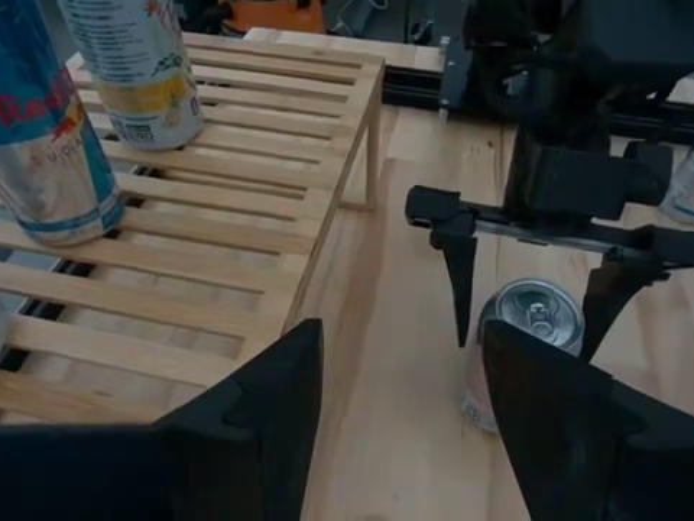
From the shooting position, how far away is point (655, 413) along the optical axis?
6.2cm

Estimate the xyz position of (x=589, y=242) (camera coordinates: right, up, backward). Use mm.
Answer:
(155, 11, -290)

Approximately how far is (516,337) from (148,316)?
188 millimetres

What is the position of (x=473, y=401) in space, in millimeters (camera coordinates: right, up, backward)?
(94, -105, -341)

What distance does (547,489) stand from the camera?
7.7 cm

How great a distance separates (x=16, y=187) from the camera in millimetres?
224

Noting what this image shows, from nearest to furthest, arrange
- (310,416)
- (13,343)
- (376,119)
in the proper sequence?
(310,416) → (13,343) → (376,119)

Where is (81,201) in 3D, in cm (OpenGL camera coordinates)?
(-13.2, 2.9, -24.1)

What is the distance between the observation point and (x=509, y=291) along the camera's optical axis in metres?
0.296

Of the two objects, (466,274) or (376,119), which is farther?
(376,119)

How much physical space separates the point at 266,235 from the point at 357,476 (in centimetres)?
19.4

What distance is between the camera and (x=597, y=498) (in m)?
0.063

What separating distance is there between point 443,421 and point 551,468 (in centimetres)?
30.7

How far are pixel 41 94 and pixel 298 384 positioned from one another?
0.195 metres

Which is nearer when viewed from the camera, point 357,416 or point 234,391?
point 234,391

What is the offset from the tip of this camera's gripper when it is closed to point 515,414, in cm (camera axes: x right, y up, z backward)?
(1.6, -0.9, 2.1)

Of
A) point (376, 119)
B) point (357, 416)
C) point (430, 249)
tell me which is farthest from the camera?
point (430, 249)

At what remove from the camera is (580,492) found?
0.219 ft

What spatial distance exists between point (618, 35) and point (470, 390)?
24.1 centimetres

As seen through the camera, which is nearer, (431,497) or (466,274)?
(466,274)

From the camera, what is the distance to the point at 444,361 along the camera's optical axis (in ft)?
1.310

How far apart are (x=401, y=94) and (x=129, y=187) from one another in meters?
0.458

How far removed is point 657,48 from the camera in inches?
8.06

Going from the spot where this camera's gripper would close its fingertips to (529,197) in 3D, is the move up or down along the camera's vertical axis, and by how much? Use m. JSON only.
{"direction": "up", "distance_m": 0.054}

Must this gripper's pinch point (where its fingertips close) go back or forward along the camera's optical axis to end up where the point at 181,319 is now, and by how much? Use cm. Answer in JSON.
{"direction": "forward", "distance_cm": 11.9}

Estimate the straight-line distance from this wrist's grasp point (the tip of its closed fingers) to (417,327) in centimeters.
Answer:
31.8

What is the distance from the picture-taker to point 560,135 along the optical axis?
0.260m
